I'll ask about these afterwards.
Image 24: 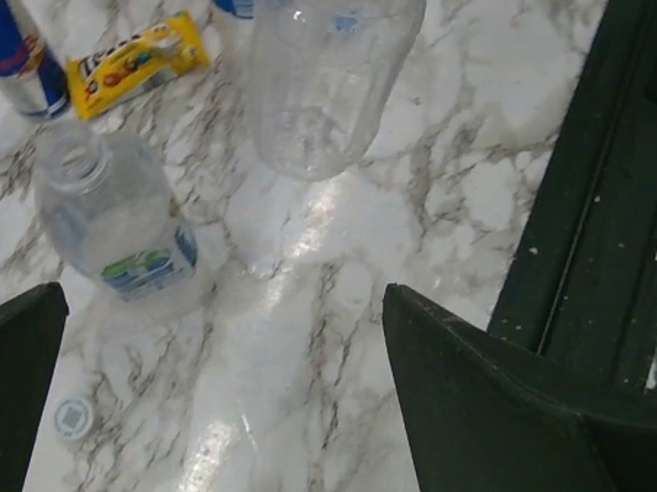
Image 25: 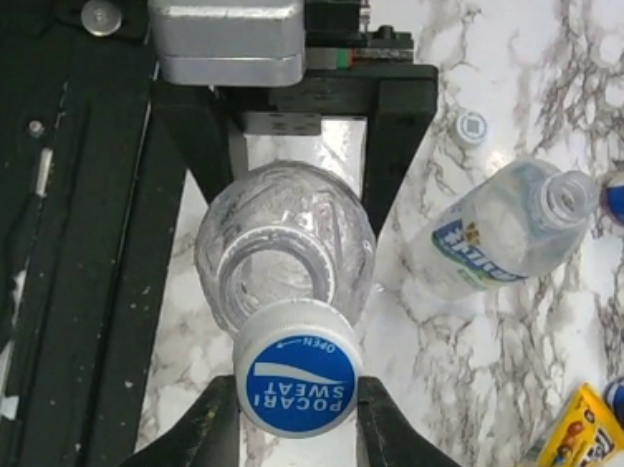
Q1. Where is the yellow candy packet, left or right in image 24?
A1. left

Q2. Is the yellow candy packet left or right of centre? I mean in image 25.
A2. right

